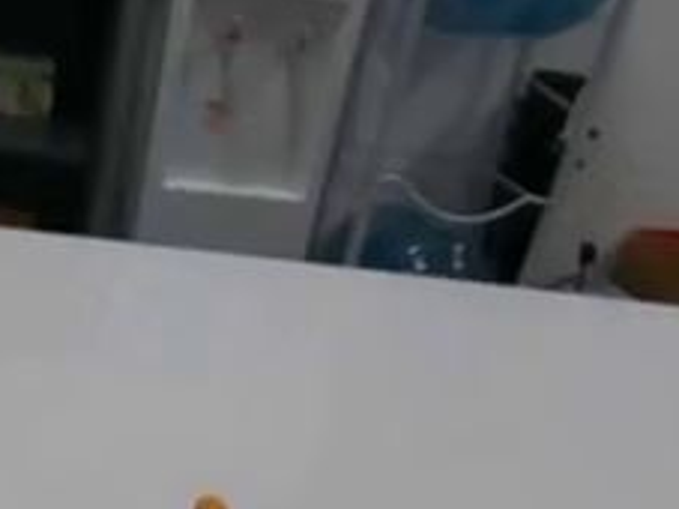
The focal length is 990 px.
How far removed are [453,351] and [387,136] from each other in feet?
5.120

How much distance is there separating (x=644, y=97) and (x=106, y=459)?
1973 millimetres

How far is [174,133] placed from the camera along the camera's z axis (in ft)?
5.061

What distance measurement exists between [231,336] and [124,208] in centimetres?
123.1

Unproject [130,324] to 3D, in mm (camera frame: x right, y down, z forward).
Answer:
(-100, 33, 458)

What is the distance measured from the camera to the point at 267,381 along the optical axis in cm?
44.4

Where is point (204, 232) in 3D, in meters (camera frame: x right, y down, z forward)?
(-0.225, -0.036, 1.614)

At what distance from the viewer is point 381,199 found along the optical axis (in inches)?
75.11

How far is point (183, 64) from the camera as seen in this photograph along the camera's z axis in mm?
1495

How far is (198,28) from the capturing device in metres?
1.481

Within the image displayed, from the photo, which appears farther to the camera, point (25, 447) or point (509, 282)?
point (509, 282)

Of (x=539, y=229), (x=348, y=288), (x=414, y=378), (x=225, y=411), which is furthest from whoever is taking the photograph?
(x=539, y=229)

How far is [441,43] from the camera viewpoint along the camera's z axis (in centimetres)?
200.4

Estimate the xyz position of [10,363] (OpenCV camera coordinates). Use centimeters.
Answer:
(-14.1, 4.6, 40.2)

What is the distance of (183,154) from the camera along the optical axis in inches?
61.56

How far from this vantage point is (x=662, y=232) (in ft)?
7.574

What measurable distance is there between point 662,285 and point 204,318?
1.800m

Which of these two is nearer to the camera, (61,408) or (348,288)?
(61,408)

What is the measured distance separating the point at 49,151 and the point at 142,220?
19.4cm

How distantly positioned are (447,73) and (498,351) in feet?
5.115

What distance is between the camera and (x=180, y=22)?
1.457m

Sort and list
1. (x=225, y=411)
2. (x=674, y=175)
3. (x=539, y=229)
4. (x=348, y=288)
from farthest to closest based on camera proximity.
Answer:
(x=674, y=175) → (x=539, y=229) → (x=348, y=288) → (x=225, y=411)

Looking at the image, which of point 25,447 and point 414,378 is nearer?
point 25,447
